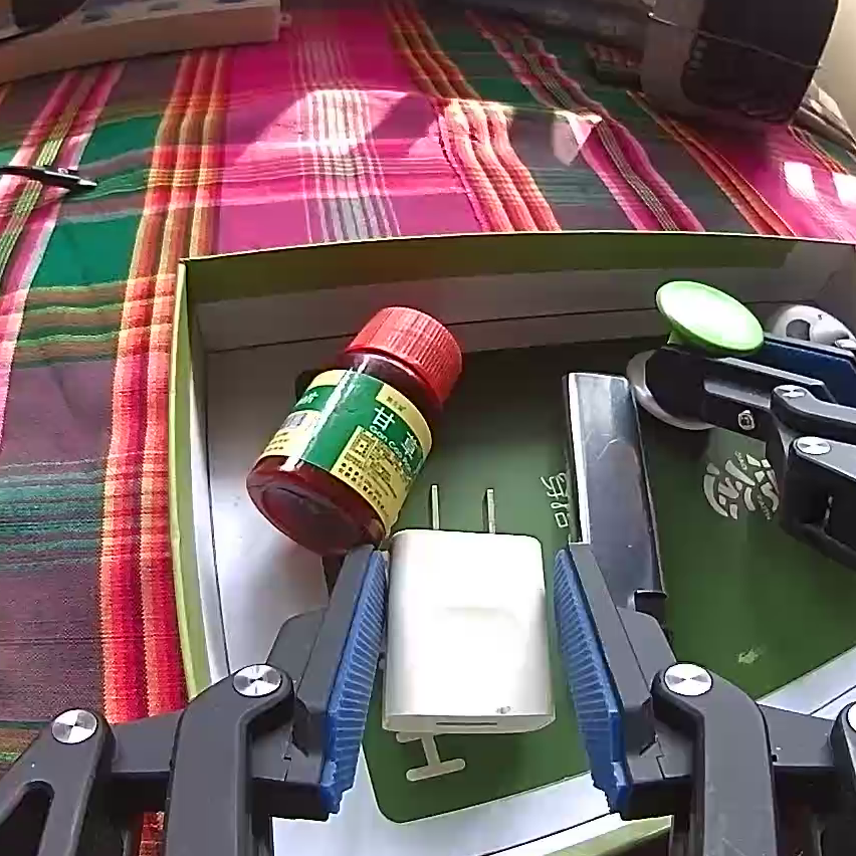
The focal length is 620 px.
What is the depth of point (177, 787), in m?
0.054
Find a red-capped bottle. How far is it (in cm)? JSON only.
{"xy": [356, 440], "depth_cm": 12.3}
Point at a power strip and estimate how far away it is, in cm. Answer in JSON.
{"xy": [94, 33], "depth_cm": 26.3}
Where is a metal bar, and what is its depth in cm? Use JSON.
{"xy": [607, 455], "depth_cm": 15.8}
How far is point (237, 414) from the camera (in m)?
0.156
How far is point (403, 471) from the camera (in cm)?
12.8
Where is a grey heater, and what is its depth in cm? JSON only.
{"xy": [742, 13], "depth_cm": 27.5}
